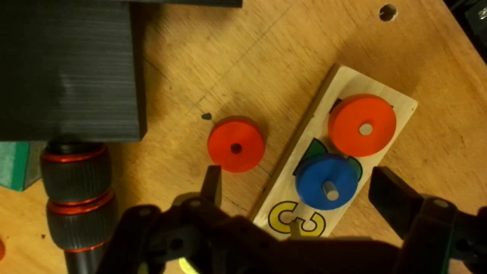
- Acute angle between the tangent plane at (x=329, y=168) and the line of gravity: 88°
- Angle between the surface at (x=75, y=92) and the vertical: 81°
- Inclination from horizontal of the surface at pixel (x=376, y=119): 2°
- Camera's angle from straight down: 20°
